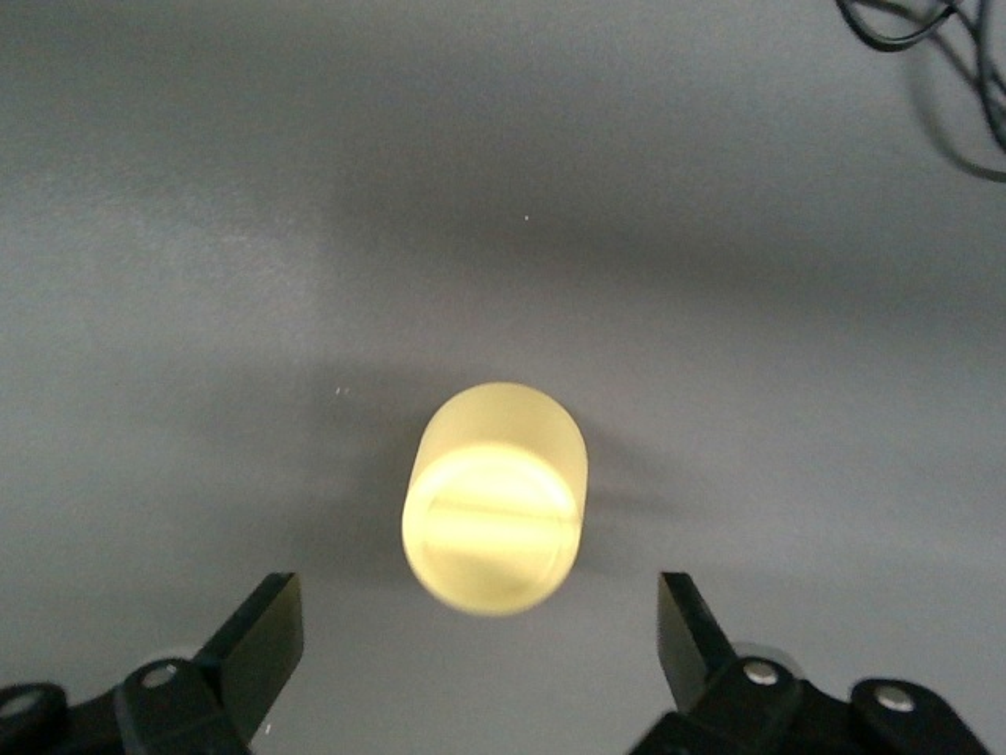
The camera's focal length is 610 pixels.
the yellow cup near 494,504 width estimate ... 0.057m
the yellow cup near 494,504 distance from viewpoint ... 0.186m
